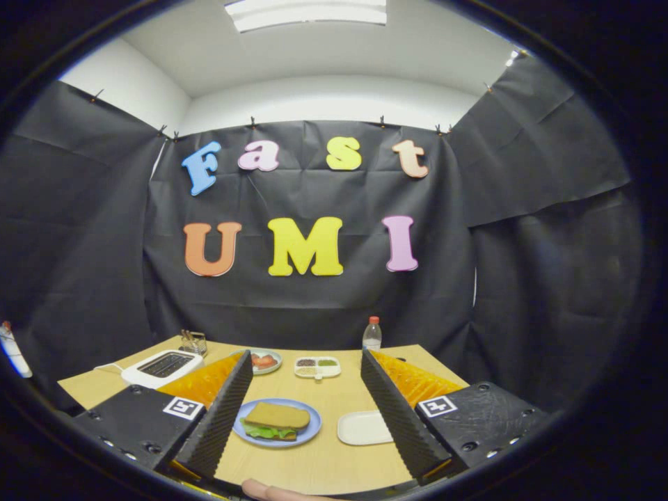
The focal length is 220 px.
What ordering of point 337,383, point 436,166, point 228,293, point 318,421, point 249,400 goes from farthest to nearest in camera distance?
point 436,166 > point 228,293 > point 337,383 > point 249,400 > point 318,421

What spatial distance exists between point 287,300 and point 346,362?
0.431 meters

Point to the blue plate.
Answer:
[311, 426]

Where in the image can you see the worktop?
(328,463)

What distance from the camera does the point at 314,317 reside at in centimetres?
99.7

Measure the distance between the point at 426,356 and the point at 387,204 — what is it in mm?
833

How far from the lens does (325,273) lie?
104.5 centimetres

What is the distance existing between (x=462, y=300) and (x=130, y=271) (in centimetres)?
173.0

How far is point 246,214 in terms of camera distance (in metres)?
1.045

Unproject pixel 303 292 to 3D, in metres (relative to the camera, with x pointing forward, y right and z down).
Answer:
(1.018, -0.142, 0.224)

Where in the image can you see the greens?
[265,432]

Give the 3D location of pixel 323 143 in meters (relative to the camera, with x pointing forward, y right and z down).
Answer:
(1.119, -0.047, -0.685)

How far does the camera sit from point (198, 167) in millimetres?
1047

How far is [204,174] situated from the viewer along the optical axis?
3.438ft

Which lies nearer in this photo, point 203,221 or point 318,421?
point 318,421

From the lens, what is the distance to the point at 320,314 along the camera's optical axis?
3.292 ft

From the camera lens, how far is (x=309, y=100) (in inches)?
46.74

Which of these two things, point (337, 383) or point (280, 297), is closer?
point (337, 383)

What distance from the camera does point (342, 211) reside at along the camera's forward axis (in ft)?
3.576

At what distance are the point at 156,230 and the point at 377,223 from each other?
1.180 metres
